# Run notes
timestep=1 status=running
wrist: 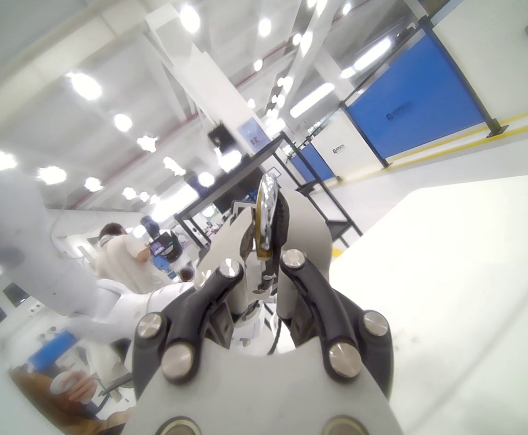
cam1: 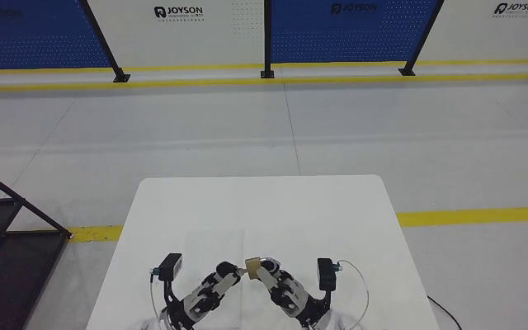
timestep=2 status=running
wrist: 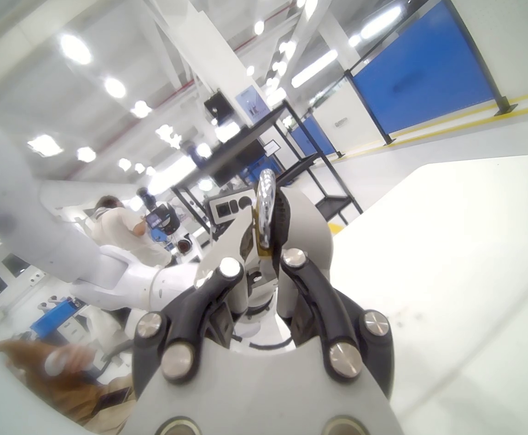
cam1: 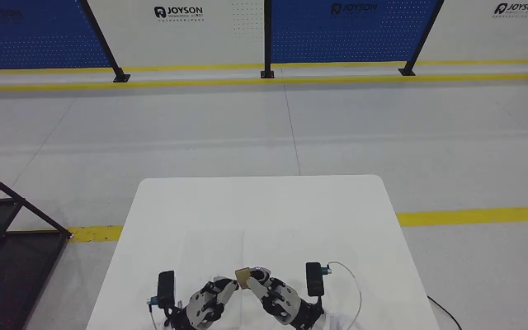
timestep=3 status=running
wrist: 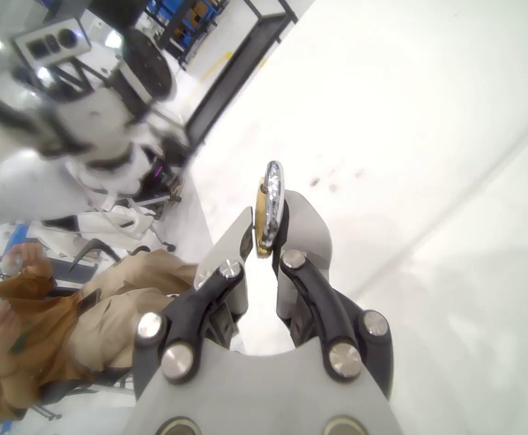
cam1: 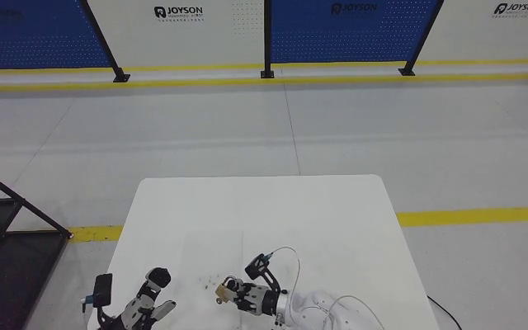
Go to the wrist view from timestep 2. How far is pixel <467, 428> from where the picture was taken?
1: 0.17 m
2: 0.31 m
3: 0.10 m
1: 0.17 m
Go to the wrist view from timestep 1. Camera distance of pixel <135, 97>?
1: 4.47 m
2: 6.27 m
1: 4.47 m
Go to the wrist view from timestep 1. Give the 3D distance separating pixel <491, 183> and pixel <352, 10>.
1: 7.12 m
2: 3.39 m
1: 7.12 m
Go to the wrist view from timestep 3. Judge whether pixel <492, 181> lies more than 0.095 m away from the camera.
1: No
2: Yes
2: Yes
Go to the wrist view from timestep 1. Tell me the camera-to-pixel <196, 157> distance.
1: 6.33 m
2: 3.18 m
1: 6.33 m
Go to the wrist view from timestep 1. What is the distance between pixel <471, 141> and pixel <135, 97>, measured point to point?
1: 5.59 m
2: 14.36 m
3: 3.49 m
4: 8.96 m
1: 5.59 m
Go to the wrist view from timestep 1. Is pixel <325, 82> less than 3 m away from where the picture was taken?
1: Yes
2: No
2: No
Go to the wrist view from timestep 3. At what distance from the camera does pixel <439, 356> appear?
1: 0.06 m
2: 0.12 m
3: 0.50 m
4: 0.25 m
2: 0.12 m
